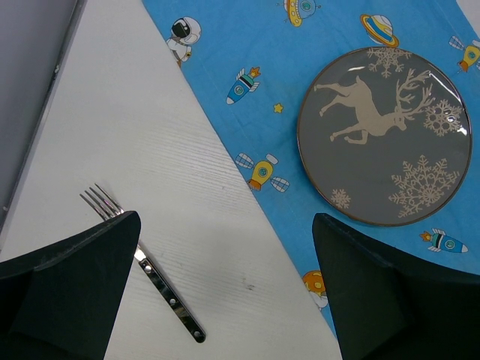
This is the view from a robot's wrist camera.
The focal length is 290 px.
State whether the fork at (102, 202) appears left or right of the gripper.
left
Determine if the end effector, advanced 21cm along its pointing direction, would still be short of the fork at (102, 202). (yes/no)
no
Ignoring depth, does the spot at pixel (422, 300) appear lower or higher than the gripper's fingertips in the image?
lower
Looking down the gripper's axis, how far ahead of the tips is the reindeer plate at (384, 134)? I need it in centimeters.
19.0cm
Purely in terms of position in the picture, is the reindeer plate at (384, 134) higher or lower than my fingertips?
higher
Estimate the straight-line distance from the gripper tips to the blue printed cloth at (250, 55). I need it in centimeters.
27.0cm
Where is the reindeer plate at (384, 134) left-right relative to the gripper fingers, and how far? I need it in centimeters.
right: 18.3cm
